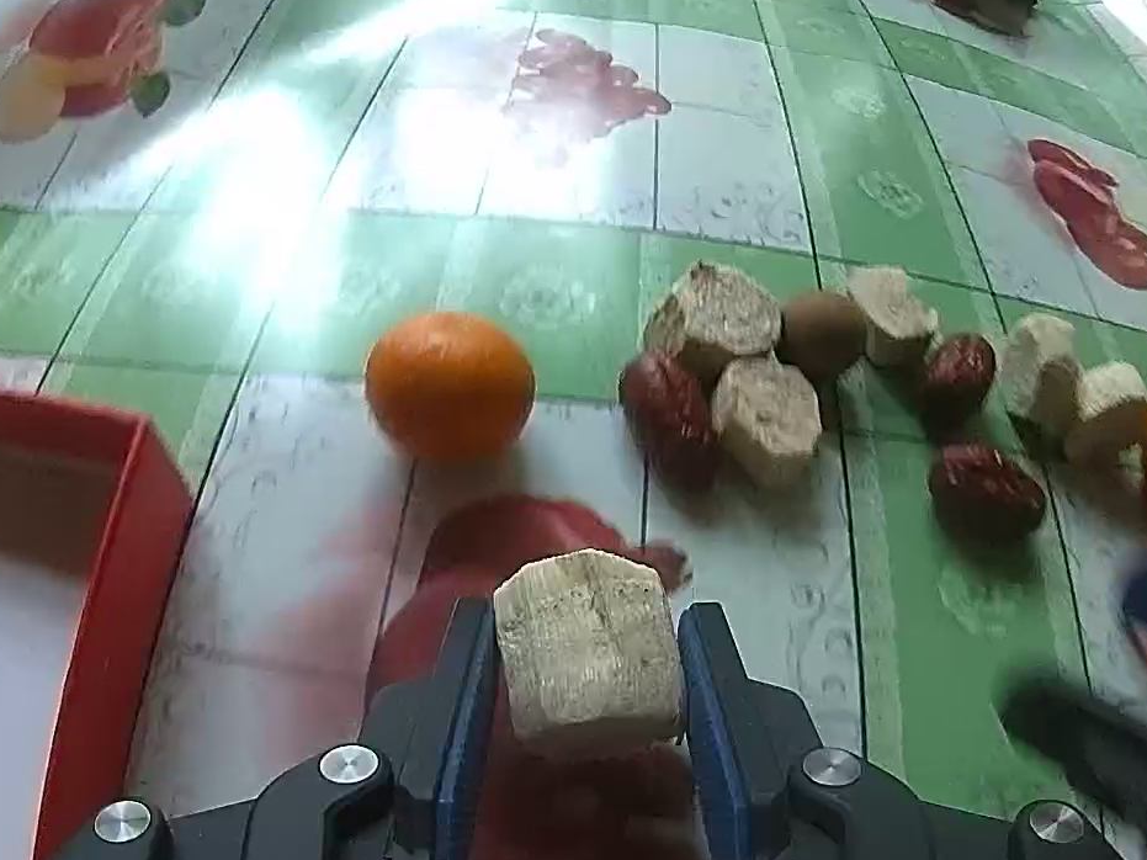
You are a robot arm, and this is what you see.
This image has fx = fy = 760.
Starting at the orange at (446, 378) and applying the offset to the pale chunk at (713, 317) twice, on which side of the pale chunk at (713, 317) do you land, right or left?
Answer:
right
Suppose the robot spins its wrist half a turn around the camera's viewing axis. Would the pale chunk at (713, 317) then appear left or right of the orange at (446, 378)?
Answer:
left
